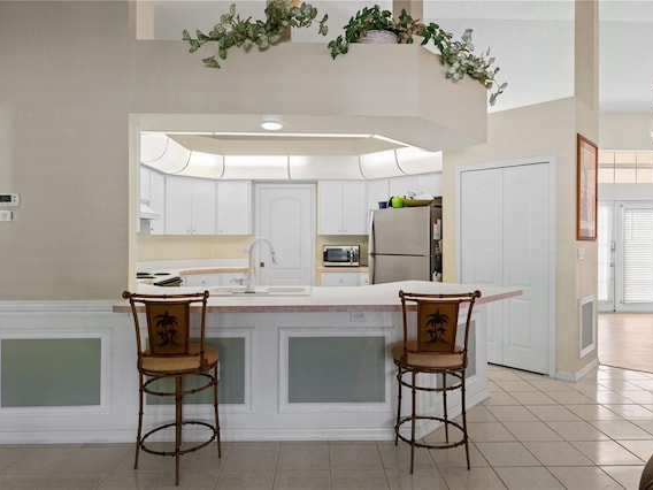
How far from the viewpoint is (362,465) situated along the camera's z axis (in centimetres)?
261

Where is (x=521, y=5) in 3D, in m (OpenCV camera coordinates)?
(1.75, -2.15, 4.11)

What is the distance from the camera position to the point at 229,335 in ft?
9.59

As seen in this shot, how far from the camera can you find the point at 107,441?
9.46 feet

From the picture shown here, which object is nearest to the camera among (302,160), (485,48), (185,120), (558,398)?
(185,120)

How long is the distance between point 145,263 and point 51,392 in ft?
9.41

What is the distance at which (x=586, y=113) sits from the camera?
4390 millimetres

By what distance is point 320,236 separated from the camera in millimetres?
6473

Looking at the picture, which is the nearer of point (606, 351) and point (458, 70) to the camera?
point (458, 70)

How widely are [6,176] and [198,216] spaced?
3.14m

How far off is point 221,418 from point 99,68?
7.64 ft

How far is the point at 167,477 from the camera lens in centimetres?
247

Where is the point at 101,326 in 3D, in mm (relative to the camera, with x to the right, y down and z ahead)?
(-1417, 511, 2896)

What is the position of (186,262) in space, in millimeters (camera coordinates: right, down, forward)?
(-1887, 240, 6201)

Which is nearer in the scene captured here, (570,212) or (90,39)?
(90,39)

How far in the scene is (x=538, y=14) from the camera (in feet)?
14.1

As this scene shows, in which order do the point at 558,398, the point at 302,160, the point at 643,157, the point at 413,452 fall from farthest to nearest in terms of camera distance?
the point at 643,157, the point at 302,160, the point at 558,398, the point at 413,452

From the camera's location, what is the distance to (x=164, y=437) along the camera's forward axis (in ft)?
9.62

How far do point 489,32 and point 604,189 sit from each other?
458 cm

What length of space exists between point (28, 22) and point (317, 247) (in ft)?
13.9

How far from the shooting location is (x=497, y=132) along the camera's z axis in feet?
15.0

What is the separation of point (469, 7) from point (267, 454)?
4.05 metres

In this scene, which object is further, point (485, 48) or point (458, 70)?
point (485, 48)
